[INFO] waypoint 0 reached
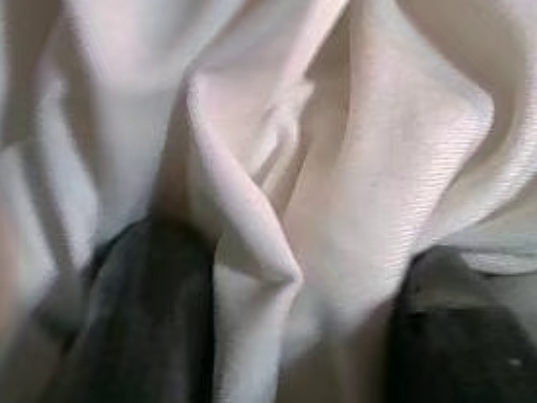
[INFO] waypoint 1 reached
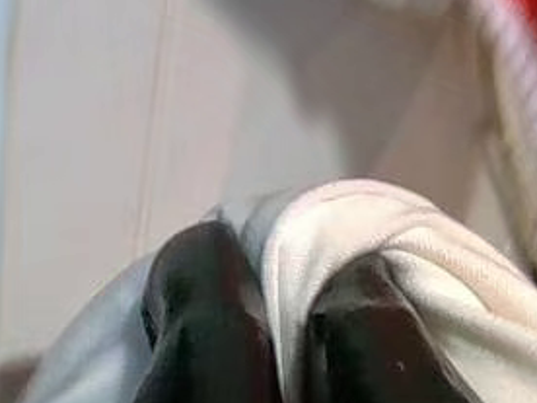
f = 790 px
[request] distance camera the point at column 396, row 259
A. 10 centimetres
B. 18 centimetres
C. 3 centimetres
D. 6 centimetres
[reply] A.
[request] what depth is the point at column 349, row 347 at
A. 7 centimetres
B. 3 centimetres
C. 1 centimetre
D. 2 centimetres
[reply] A.
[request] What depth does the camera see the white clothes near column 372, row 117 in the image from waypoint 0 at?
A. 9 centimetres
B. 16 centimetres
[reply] A.
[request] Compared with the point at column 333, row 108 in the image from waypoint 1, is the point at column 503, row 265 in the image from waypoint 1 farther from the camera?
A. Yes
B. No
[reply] B.
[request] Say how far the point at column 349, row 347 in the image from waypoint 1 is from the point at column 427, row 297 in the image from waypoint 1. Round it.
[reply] 3 centimetres.
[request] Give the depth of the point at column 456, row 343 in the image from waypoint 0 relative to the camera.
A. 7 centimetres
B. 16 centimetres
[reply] A.
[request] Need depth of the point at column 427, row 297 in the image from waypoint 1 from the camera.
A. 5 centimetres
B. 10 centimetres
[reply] B.
